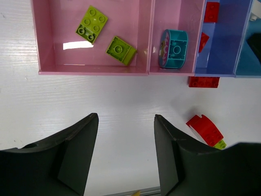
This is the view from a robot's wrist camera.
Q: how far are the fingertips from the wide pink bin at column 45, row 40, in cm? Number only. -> 17.1
